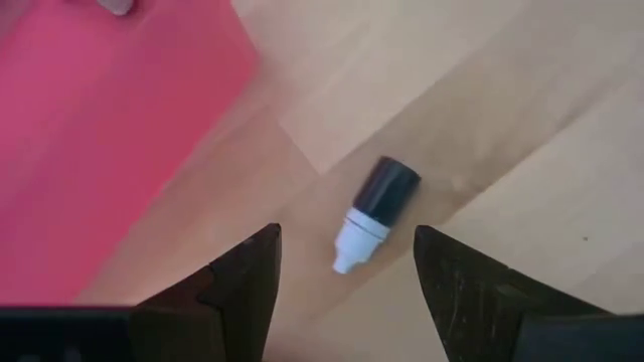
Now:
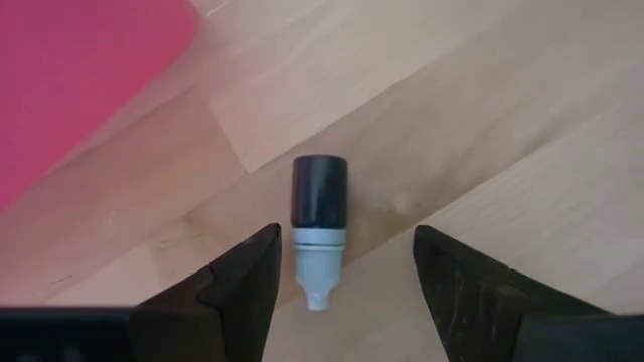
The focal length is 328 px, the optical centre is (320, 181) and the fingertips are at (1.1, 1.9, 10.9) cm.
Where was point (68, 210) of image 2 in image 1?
[176, 224]
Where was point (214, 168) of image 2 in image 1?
[291, 174]
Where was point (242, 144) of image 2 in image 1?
[311, 151]
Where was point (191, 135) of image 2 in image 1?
[267, 149]
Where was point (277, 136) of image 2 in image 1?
[340, 140]
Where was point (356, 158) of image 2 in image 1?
[411, 150]
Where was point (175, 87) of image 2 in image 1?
[246, 111]
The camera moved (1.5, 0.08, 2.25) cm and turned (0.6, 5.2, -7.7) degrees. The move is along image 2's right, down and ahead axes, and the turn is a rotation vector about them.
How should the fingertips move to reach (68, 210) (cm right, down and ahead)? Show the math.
Same point in image 1: (176, 224)
Lens distortion: small
Without the rotation = (176, 224) rotated by (-0.6, -5.2, 7.7) degrees = (134, 207)
Parallax in x = 134 − 68 = 66 px
Pixels from centre = 134 − 320 = -186 px
Depth = (focal length × move right − pixels from centre × move ahead) / parallax = (328 × 1.5 − (-186) × 2.25) / 66 = (492 − (-418.5)) / 66 = 910.5 / 66 = 13.8 cm
Right of the camera = (x − centre x) × depth / focal length = (68 − 320) × 13.8 / 328 = -10.6 cm
Down from the camera = (y − centre y) × depth / focal length = (210 − 181) × 13.8 / 328 = 1.2 cm
From the fingertips = (right, down, depth) − fingertips = (-10.6, 1.2, 13.8) − (1.1, 1.9, 10.9) = (-11.7, -0.7, 2.9) cm
If I closed now, would that point be between the fingertips? no
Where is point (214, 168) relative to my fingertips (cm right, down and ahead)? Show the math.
Same point in image 1: (291, 174)
Lens distortion: small
Without the rotation = (291, 174) rotated by (-0.6, -5.2, 7.7) degrees = (262, 171)
Parallax in x = 262 − 214 = 48 px
Pixels from centre = 262 − 320 = -58 px
Depth = (focal length × move right − pixels from centre × move ahead) / parallax = (328 × 1.5 − (-58) × 2.25) / 48 = (492 − (-130.5)) / 48 = 622.5 / 48 = 13.0 cm
Right of the camera = (x − centre x) × depth / focal length = (214 − 320) × 13.0 / 328 = -4.2 cm
Down from the camera = (y − centre y) × depth / focal length = (168 − 181) × 13.0 / 328 = -0.5 cm
From the fingertips = (right, down, depth) − fingertips = (-4.2, -0.5, 13.0) − (1.1, 1.9, 10.9) = (-5.3, -2.4, 2.1) cm
If I closed now, would that point be between the fingertips? no
